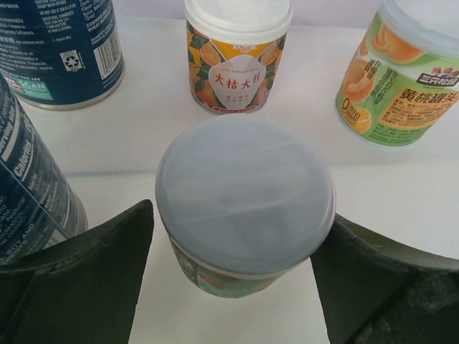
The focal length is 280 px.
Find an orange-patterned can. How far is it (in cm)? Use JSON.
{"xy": [234, 49], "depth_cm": 16.4}
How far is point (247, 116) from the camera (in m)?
0.112
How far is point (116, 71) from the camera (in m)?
0.207
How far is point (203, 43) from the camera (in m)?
0.169
